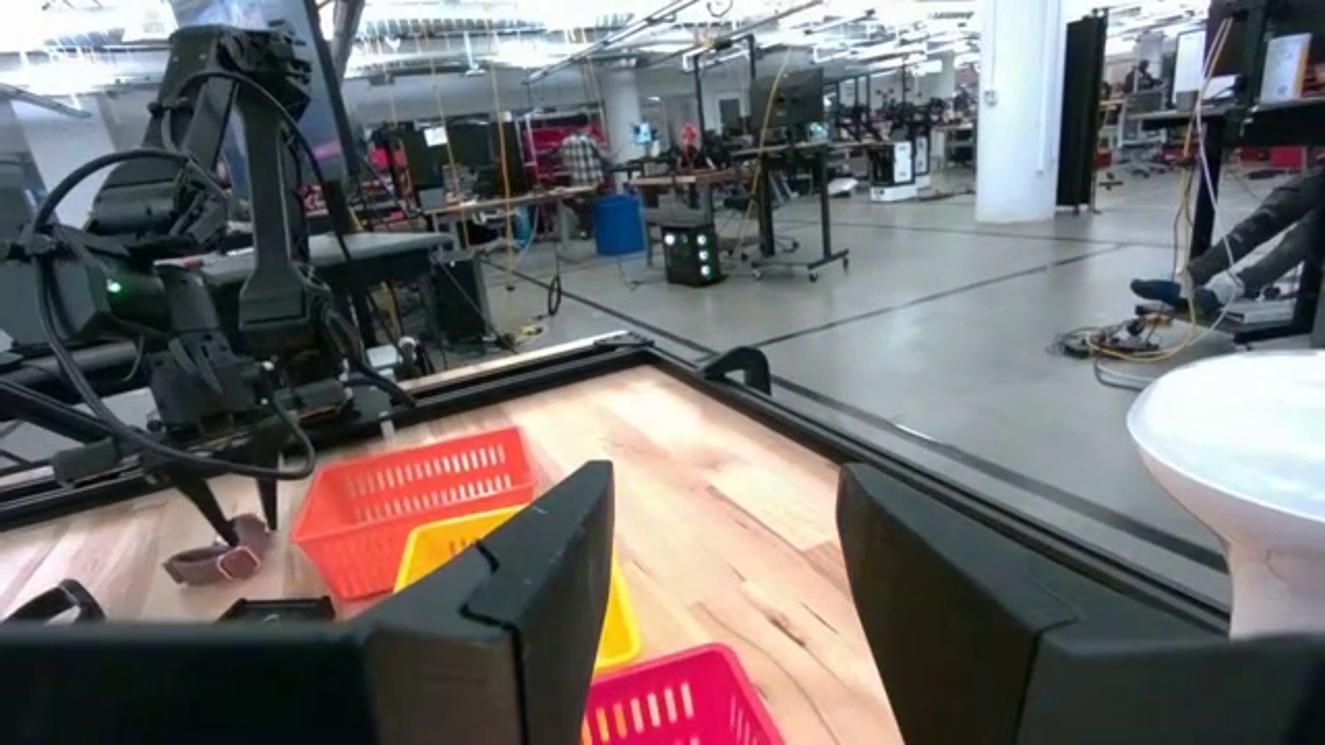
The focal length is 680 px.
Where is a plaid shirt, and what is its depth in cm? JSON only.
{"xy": [582, 158], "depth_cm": 467.0}
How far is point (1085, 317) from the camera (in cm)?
323.9
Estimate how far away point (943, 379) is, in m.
2.749
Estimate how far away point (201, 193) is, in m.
0.495
